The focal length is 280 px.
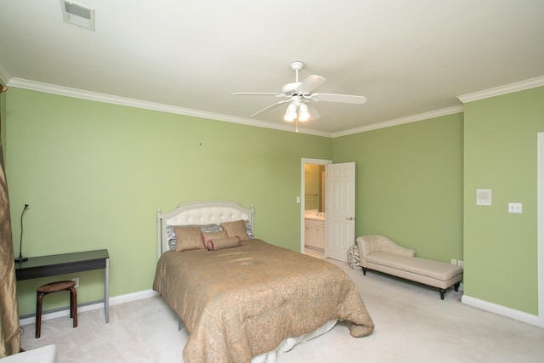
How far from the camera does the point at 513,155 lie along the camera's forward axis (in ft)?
10.4

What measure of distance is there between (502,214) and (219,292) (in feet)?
11.0

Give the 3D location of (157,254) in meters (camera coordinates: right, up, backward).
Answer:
(-1.60, -1.02, -3.88)

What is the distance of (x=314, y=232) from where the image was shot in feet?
21.1

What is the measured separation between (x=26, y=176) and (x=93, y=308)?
1734 mm

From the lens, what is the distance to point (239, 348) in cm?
209

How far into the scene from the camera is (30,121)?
3141 mm

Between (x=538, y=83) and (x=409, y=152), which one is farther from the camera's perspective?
(x=409, y=152)

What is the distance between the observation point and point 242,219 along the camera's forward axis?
4508mm

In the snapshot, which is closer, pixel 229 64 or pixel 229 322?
pixel 229 322

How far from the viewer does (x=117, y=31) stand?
6.81 feet

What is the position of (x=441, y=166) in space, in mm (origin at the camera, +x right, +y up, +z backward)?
(2623, 237, -4293)

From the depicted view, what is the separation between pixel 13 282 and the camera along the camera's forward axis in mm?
2246

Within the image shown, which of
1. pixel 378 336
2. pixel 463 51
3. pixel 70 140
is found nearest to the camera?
pixel 463 51

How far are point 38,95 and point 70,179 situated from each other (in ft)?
3.32

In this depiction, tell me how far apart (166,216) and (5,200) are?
1.84 meters

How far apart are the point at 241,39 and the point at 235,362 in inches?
97.1

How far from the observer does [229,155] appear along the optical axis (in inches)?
181

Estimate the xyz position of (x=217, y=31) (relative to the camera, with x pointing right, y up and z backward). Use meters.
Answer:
(-0.41, 1.12, -2.07)

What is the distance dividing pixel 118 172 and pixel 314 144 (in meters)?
3.61

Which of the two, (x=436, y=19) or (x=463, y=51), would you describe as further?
(x=463, y=51)

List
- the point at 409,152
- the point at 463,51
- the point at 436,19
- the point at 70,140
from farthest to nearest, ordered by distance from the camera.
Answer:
the point at 409,152 → the point at 70,140 → the point at 463,51 → the point at 436,19

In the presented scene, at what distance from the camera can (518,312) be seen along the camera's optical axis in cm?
313
